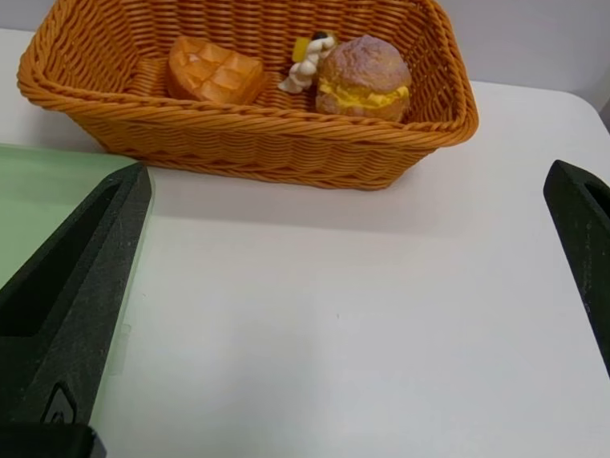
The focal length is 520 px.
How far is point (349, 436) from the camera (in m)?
0.280
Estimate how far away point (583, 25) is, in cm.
49.3
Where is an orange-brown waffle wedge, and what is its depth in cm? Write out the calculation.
Pixel: (216, 75)
Opposite edges: (168, 66), (262, 75)
Size in the image = √((262 - 168)² + (75 - 66)²) = 94 px
Actual size ≈ 7.3 cm
Depth = focal length × actual size / size in the image = 520 × 7.3 / 94 = 40.4 cm
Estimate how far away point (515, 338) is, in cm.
33.8
